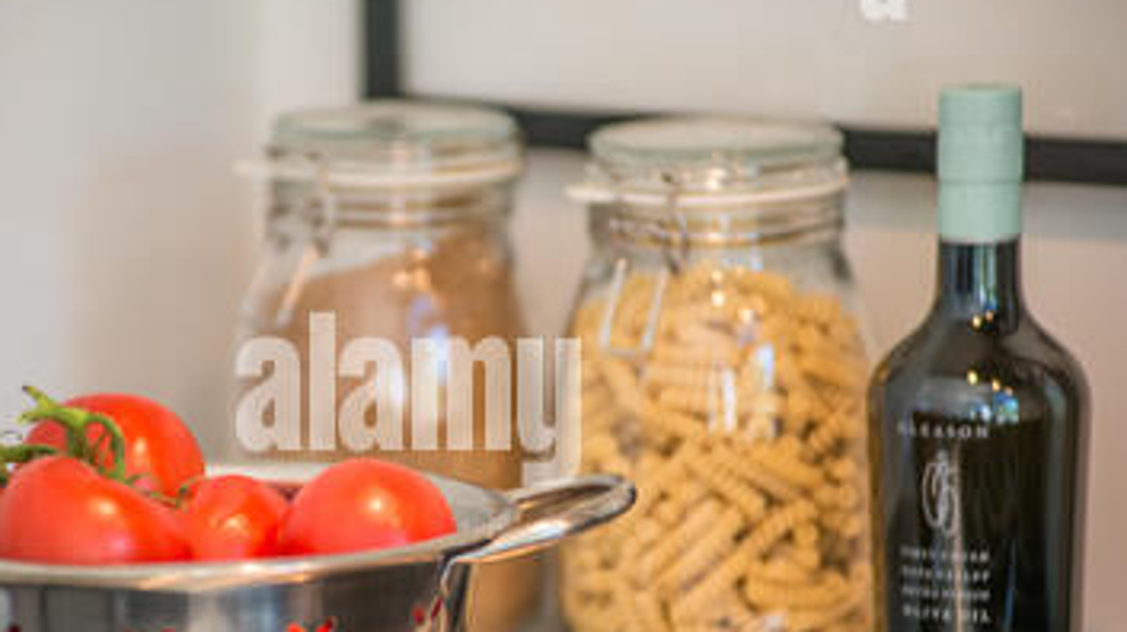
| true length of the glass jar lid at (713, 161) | 0.10m. |
